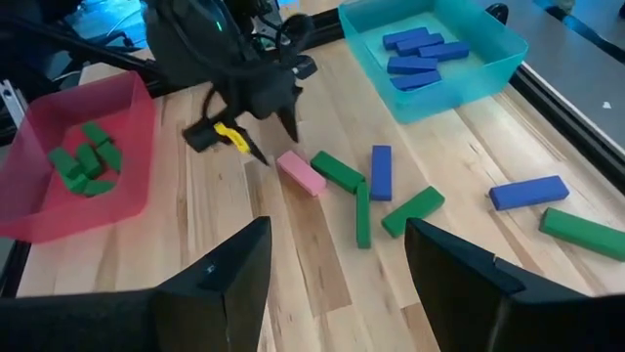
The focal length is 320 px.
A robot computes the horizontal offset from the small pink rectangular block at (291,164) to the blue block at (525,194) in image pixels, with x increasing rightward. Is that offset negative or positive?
Positive.
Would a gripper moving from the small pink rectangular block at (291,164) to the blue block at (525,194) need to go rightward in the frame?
Yes.
